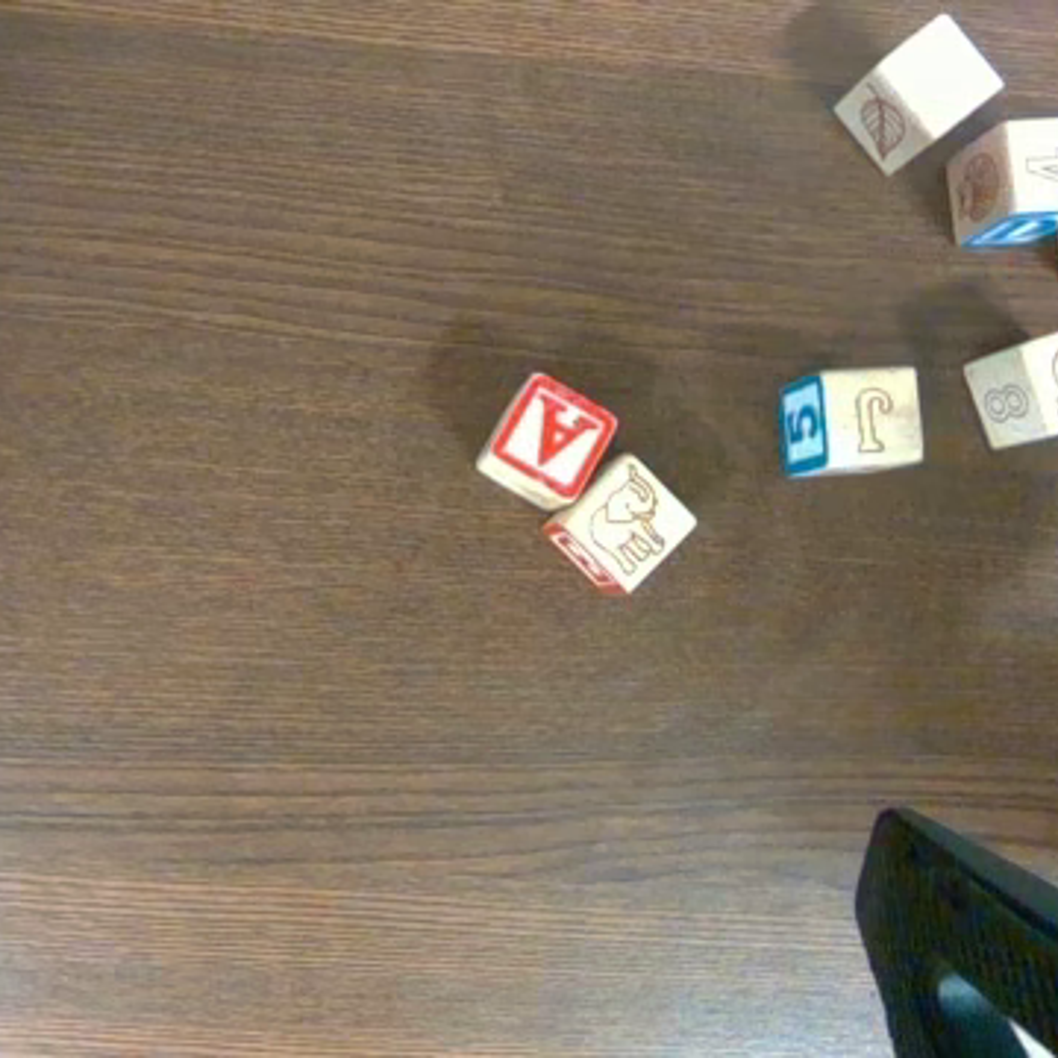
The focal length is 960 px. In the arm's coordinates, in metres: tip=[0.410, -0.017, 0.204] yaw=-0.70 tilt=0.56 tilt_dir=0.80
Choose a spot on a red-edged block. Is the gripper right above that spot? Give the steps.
Red-edged block: at (545, 451)
Spot straight below the gripper: (365, 704)
Gap right in the image ≈ 0.051 m
Gap up in the image ≈ 0.077 m
Image right, in the arm's axes = (cos(yaw), sin(yaw)) = (cos(-0.70), sin(-0.70)) = (0.765, -0.644)
Image up, in the arm's axes = (-sin(yaw), cos(yaw)) = (0.644, 0.765)
Move = gap right × image right + gap up × image up = 0.051 × (0.765, -0.644) + 0.077 × (0.644, 0.765) = (0.089, 0.026) m
New position = tip + move = (0.410, -0.017) + (0.089, 0.026) = (0.499, 0.009) m
Distance to move = √(0.089² + 0.026²) = 0.093 m
Lined up (within 0.02 m)? 0.093 ≥ 0.02, so no
